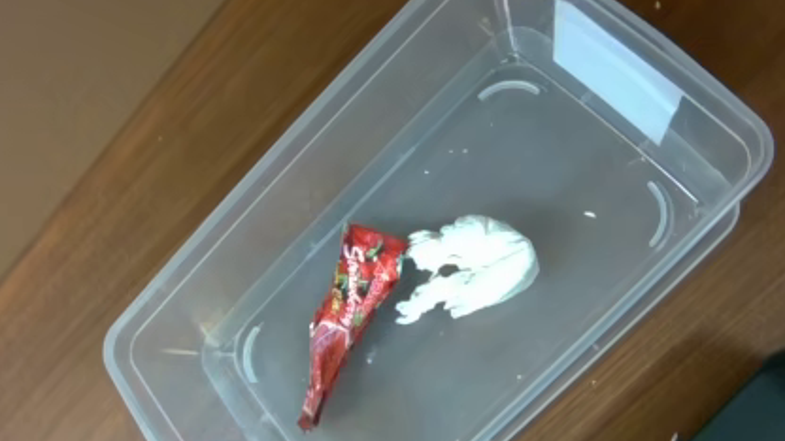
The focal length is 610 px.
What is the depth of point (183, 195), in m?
0.470
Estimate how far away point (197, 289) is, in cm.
36.5
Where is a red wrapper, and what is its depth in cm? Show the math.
Location: (372, 249)
Edges: (308, 428), (379, 232)
Size in pixels = sqrt((379 - 308)^2 + (428 - 232)^2) = 208 px
True size: about 13.4 cm
Depth = focal length * true size / size in pixels = 610 * 13.4 / 208 = 39.3 cm
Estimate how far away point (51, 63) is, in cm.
41.8
